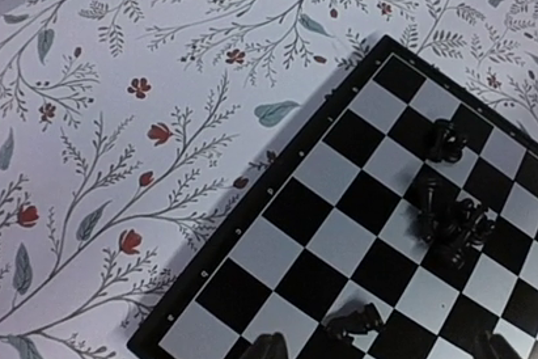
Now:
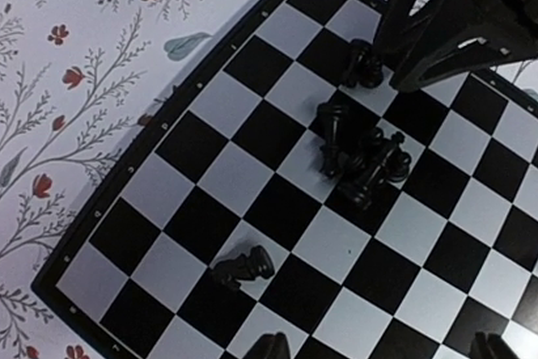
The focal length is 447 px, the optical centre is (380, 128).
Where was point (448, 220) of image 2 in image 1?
[518, 277]
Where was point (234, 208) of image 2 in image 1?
[342, 270]
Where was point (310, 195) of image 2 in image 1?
[408, 257]
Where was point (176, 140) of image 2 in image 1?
[282, 205]
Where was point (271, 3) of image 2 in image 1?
[359, 79]
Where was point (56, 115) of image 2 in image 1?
[143, 171]
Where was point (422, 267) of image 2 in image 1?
[500, 317]
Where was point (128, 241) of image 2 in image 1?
[239, 300]
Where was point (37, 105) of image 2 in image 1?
[120, 158]
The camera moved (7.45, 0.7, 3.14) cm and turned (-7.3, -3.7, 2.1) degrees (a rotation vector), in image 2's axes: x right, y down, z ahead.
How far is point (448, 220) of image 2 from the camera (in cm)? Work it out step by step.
Same point in image 1: (518, 277)
Lens distortion: too large to triangulate
Depth by eye ≈ 25.1 cm
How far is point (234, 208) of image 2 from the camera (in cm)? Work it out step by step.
Same point in image 1: (342, 270)
Lens distortion: too large to triangulate
Depth by eye ≈ 22.7 cm
